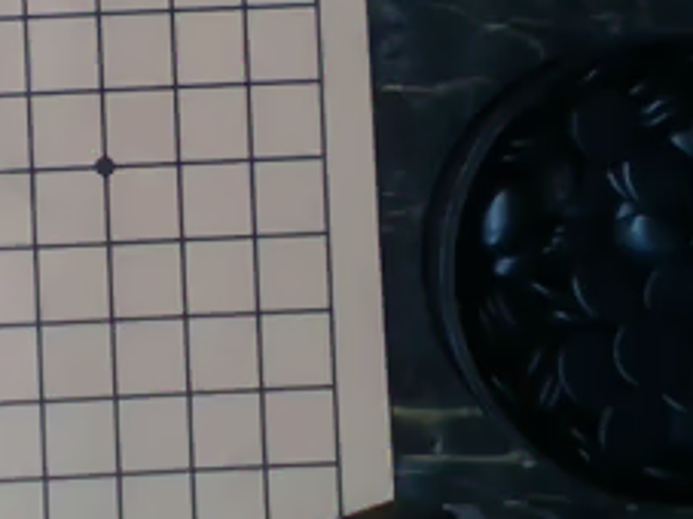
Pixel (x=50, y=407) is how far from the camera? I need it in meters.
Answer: roughly 0.418 m
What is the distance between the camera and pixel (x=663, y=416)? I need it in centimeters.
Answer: roughly 39.3 cm
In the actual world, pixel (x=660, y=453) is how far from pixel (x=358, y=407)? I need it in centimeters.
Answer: roughly 8.9 cm
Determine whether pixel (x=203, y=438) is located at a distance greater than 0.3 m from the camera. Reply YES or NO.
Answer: YES
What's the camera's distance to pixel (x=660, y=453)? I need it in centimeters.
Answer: roughly 39.4 cm
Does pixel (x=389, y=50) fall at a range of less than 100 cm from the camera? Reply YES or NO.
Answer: YES
